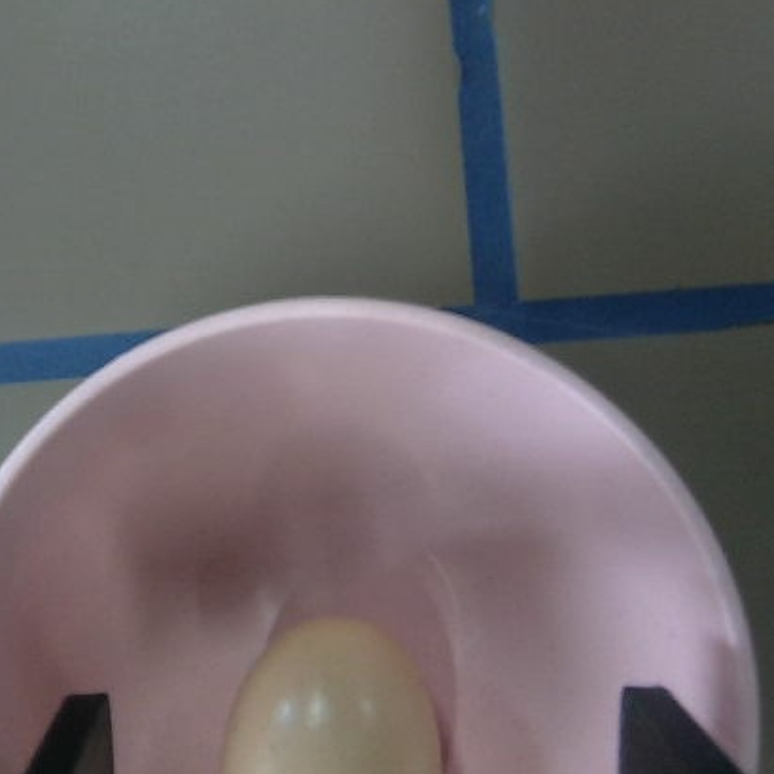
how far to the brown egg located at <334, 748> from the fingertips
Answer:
1.0 centimetres
